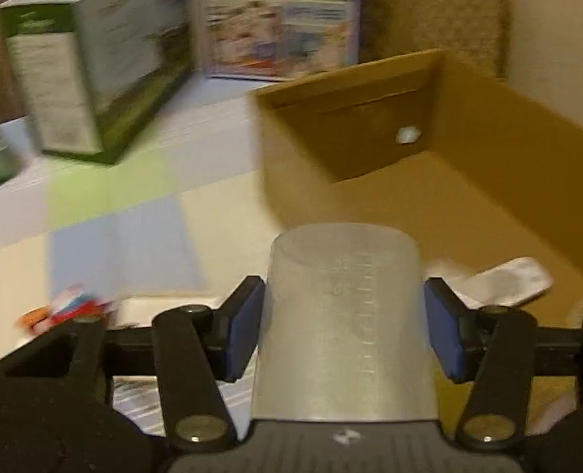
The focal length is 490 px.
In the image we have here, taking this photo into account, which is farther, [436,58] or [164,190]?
[164,190]

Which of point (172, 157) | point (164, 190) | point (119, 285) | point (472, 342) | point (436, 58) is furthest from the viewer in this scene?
point (172, 157)

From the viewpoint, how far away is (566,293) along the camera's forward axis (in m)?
0.385

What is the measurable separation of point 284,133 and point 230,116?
29.0 centimetres

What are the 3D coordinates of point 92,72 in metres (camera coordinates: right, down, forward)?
(-0.215, -0.166, 0.472)

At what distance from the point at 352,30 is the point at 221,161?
9.85 inches

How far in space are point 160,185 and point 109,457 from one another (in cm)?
48.8

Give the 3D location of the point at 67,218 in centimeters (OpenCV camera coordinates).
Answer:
(-24.0, -1.3, 48.9)

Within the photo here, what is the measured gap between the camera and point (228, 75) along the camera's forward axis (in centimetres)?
69.7

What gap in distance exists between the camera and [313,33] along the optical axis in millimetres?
621

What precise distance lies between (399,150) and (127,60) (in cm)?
33.4

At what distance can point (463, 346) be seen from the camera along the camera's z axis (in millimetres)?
102

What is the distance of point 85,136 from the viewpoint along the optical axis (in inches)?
20.76

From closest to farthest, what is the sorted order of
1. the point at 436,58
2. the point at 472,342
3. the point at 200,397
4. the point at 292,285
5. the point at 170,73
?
the point at 200,397
the point at 472,342
the point at 292,285
the point at 436,58
the point at 170,73

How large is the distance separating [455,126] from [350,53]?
21.3 cm

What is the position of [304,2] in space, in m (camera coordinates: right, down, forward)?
(0.012, -0.303, 0.594)

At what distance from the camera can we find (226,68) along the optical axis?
690 millimetres

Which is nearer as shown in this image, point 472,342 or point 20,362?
point 20,362

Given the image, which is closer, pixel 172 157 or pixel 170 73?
pixel 172 157

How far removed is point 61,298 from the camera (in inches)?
14.19

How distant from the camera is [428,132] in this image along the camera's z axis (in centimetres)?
53.1

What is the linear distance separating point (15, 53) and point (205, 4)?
0.909 feet

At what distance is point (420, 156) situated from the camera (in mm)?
540
